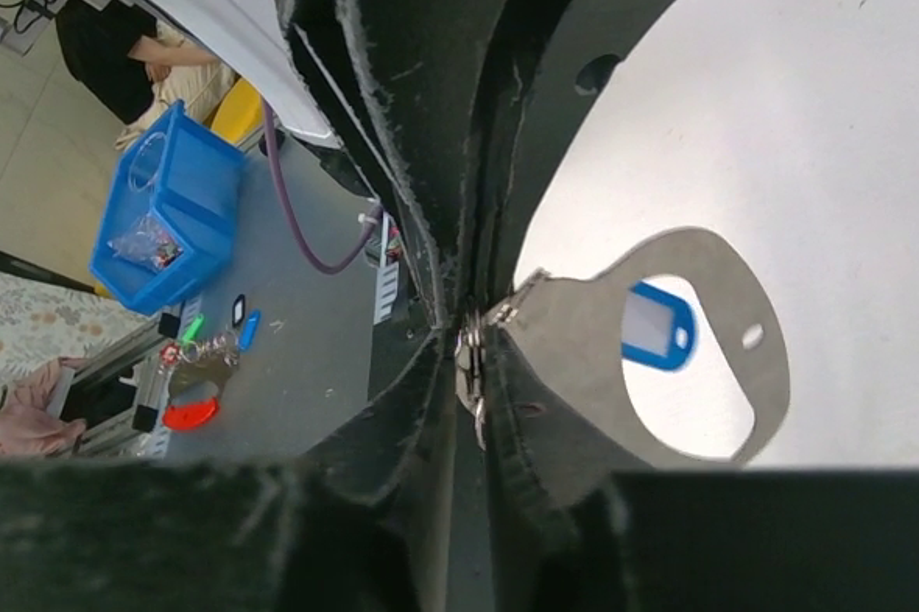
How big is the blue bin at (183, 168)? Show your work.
Physical size ≈ 25.8 cm
Edges: (145, 314), (199, 124)
Size in pixels = sqrt((199 - 145)^2 + (314 - 124)^2) = 198 px
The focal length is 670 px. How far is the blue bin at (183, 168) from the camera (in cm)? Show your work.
Distance = focal length * physical size / size in pixels = 670 * 25.8 / 198 = 87.3 cm
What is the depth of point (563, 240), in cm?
47.8
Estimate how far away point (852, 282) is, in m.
0.337
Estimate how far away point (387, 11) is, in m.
0.077
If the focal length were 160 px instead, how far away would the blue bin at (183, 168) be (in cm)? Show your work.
Distance = focal length * physical size / size in pixels = 160 * 25.8 / 198 = 20.8 cm
